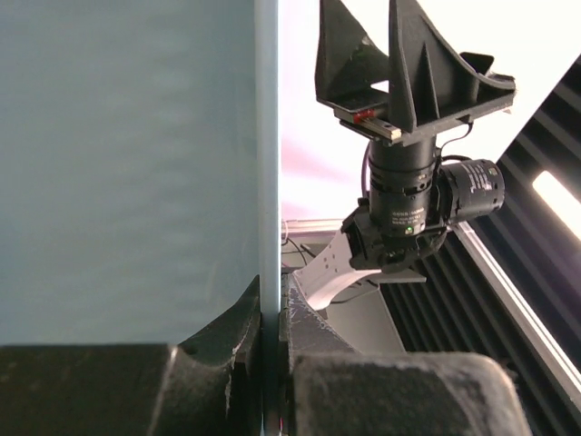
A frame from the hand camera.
### Has the surface at (460, 236) got more than 50 inches of space between it and the camera?
No.

### Compute the norm of the vector from the surface at (482, 131) to the surface at (435, 196). No need to be exact.
About 21 inches.

### Which lies at the greater depth: the surface at (435, 196) or the surface at (372, 268)?
The surface at (372, 268).

### Order the surface at (403, 264) and the surface at (231, 249) by distance to the camera: which is closest?
The surface at (231, 249).

